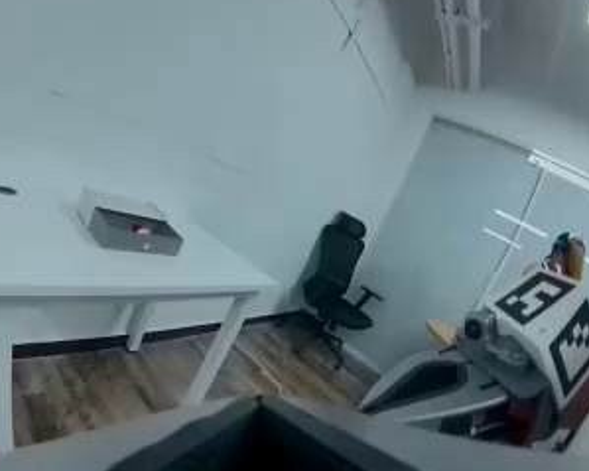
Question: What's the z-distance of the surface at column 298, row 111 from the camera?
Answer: about 4.9 ft

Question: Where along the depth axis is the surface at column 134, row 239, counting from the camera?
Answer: about 2.1 ft

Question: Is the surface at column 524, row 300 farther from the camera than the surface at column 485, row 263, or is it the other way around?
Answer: the surface at column 485, row 263

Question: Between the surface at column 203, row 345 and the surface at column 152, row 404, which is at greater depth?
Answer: the surface at column 203, row 345

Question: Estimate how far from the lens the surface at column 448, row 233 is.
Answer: about 7.9 ft

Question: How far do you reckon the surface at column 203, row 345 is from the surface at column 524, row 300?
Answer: about 5.2 ft

